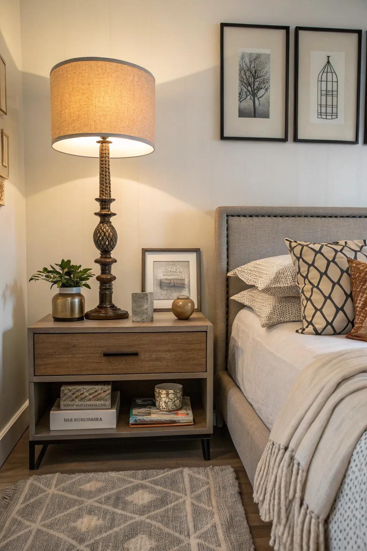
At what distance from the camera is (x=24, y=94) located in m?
2.13

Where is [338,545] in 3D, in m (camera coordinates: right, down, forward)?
(0.31, 0.54, 0.83)

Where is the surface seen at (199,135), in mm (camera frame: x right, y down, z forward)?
(89, -766, 2250)

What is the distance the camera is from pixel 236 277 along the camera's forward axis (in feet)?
7.00

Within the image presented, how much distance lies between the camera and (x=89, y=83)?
1.66 metres

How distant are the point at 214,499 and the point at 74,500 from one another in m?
0.50

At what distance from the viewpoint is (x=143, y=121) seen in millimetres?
1771

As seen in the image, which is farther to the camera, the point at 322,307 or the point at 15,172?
the point at 15,172

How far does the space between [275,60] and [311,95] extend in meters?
0.27

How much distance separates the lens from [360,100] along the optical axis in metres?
2.35

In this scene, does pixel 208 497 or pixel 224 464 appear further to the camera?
pixel 224 464

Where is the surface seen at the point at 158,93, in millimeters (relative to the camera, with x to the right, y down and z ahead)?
(-132, -975, 2209)

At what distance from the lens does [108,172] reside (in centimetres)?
188

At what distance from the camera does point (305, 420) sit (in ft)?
3.26

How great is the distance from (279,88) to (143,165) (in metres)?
0.87

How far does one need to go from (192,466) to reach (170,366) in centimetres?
43

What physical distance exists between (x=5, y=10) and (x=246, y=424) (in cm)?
208

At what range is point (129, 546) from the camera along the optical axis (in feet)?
4.07

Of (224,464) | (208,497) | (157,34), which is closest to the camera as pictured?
(208,497)

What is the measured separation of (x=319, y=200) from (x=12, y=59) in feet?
5.75

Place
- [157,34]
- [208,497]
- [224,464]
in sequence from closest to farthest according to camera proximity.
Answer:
1. [208,497]
2. [224,464]
3. [157,34]

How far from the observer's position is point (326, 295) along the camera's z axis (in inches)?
60.7
